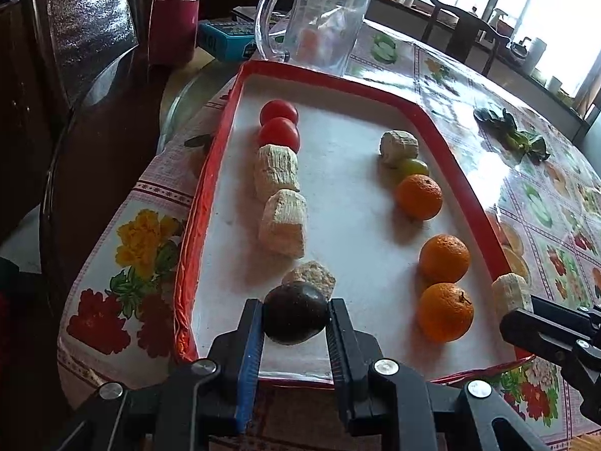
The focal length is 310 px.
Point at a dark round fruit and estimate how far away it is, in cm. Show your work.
Position in the image: (296, 310)
Endpoints: (262, 313), (328, 313)
Span in pixels = 328 - 262 = 66 px
True span ≈ 2.4 cm
Distance = focal length × true span / span in pixels = 310 × 2.4 / 66 = 11.3 cm
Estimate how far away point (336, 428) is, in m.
0.124
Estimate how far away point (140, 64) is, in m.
0.376
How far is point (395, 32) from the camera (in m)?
0.491
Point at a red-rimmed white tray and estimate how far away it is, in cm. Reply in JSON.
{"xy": [360, 237], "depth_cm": 20.4}
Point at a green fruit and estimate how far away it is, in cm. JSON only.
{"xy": [411, 166], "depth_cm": 24.3}
